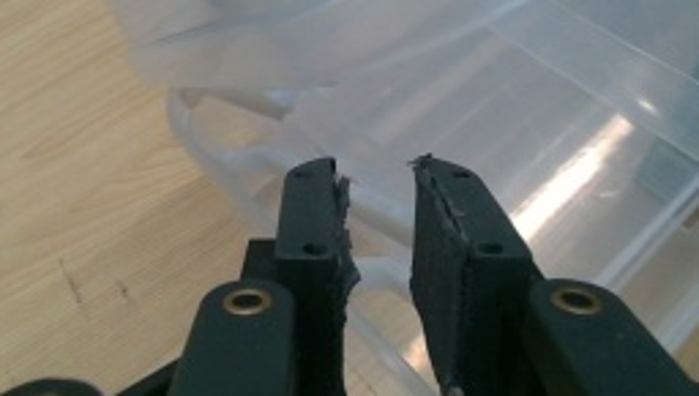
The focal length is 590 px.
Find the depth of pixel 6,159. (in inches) Roughly 13.4 inches
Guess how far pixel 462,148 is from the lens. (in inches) Roughly 12.7 inches
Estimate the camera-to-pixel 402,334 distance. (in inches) Roughly 10.8 inches
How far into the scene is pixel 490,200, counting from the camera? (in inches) Roughly 3.6 inches
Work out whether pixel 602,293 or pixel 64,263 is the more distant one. Pixel 64,263
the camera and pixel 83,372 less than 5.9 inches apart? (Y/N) N
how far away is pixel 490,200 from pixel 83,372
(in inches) Roughly 9.7 inches
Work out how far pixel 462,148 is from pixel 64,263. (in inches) Roughly 8.6 inches
